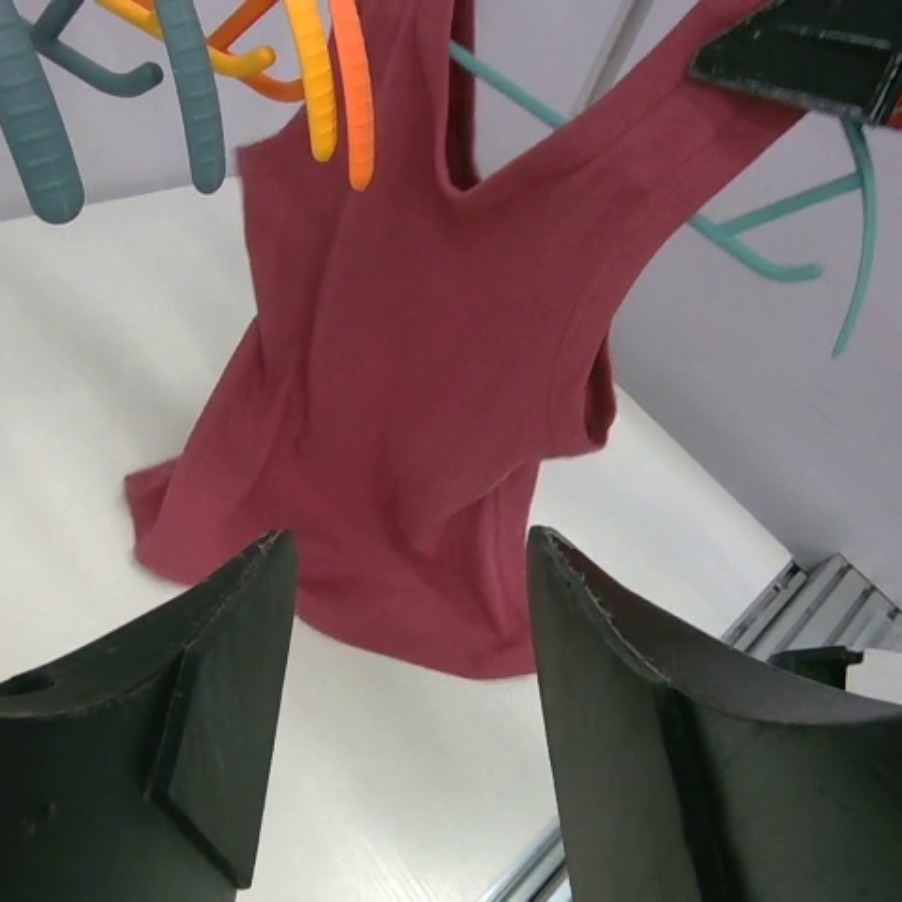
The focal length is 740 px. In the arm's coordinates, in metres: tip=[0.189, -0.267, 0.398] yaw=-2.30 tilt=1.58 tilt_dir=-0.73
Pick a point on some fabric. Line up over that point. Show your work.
Fabric: pixel (421, 357)
Where the gripper would land: (215, 886)
Gap right in the picture ≈ 0.061 m
Gap up in the picture ≈ 0.259 m
Picture right, in the arm's axes = (cos(yaw), sin(yaw)) = (cos(-2.30), sin(-2.30)) = (-0.666, -0.746)
Picture up, in the arm's axes = (-sin(yaw), cos(yaw)) = (0.746, -0.666)
Move = gap right · picture right + gap up · picture up = 0.061 · (-0.666, -0.746) + 0.259 · (0.746, -0.666) = (0.153, -0.218) m
New position = tip + move = (0.189, -0.267) + (0.153, -0.218) = (0.342, -0.485) m
Distance to move = √(0.153² + (-0.218)²) = 0.266 m
Lined up before the move (within 0.02 m)? 0.266 ≥ 0.02, so no
